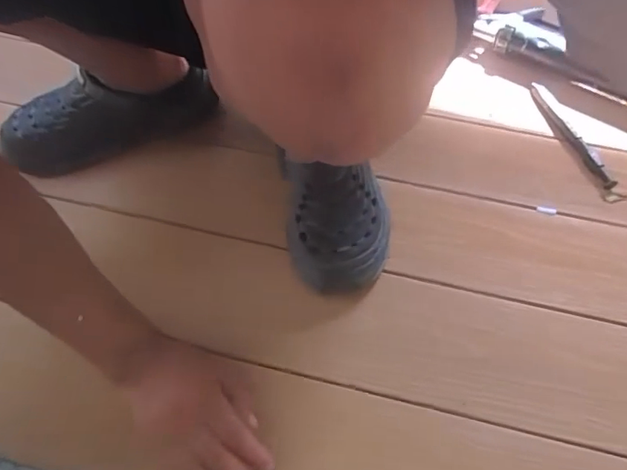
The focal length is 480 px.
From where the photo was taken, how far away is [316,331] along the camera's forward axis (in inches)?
20.58

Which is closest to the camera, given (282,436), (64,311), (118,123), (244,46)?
(244,46)

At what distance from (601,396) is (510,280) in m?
0.159

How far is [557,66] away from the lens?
0.742 metres

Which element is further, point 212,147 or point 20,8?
point 212,147

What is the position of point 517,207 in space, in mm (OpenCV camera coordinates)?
(275, -36, 626)

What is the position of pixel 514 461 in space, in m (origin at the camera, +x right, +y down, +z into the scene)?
(0.205, 0.231, 0.465)

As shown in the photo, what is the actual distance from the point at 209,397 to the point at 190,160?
1.261ft

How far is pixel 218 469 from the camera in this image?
16.33 inches

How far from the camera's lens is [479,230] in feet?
1.962

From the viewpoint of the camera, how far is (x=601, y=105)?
73.1 cm

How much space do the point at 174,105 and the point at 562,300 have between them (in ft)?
1.894

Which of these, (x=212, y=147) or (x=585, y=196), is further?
(x=212, y=147)

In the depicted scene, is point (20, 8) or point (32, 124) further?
point (32, 124)

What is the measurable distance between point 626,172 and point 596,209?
0.310 feet

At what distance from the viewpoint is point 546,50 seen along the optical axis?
29.37 inches

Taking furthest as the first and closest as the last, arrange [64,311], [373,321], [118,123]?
[118,123], [373,321], [64,311]

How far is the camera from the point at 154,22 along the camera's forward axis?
585mm

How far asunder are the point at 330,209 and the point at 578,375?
33.3 centimetres

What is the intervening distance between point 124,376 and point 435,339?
12.53 inches

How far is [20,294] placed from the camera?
0.406 metres

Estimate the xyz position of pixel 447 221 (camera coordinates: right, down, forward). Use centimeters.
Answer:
(17.2, -1.7, 59.9)

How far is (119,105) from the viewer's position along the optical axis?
66.7 centimetres
